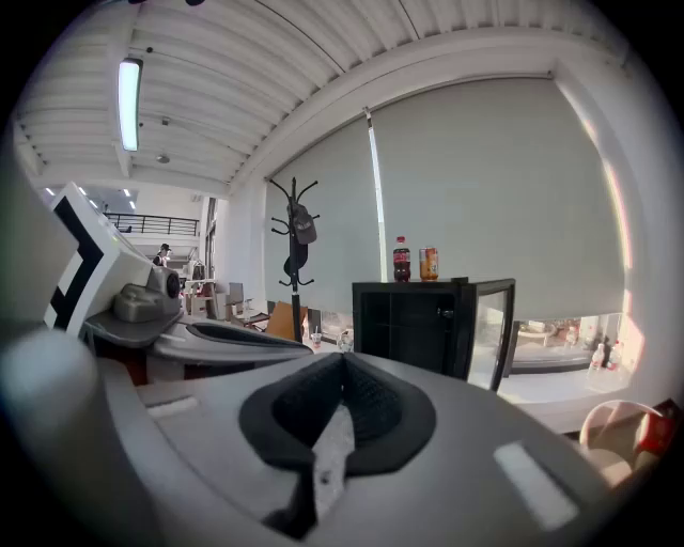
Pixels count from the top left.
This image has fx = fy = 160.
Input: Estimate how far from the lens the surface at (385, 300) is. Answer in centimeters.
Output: about 80.2 centimeters
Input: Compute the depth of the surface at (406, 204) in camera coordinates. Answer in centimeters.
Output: about 100.9 centimeters
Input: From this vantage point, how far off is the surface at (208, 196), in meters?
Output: about 2.382 meters
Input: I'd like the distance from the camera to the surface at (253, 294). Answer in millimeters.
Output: about 2042 millimeters
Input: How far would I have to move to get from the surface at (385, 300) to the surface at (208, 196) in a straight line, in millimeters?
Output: about 3561 millimeters
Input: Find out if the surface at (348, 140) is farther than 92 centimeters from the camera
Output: yes
